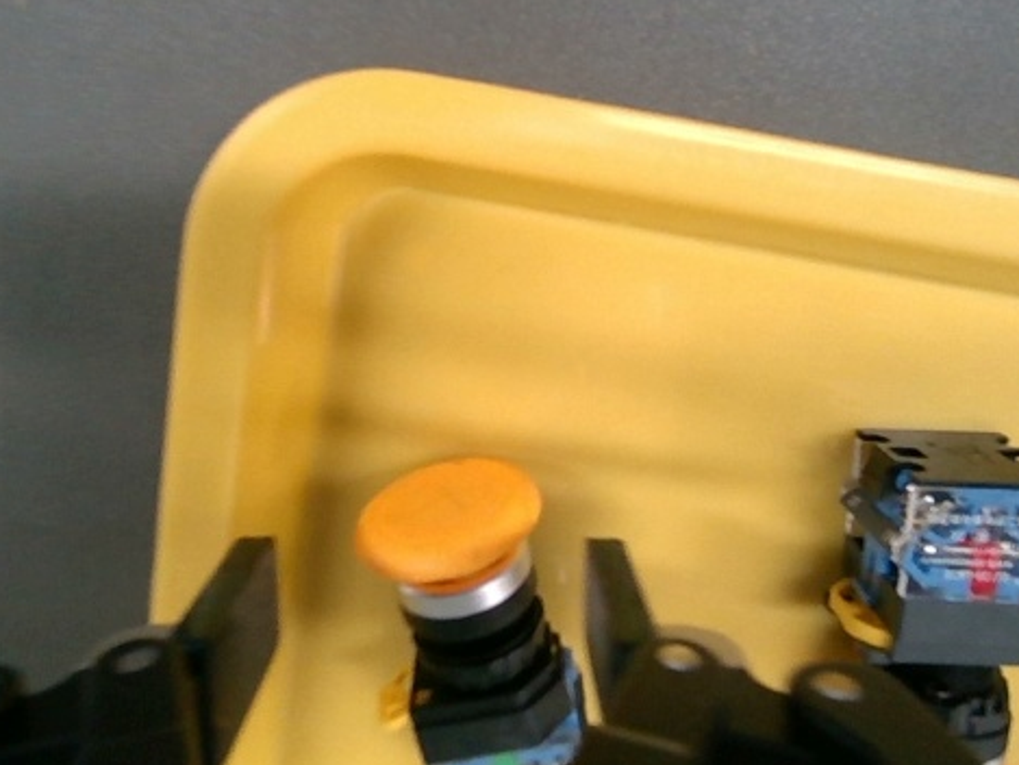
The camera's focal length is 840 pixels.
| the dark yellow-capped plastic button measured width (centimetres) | 3.9 |
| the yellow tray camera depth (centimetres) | 18.3 |
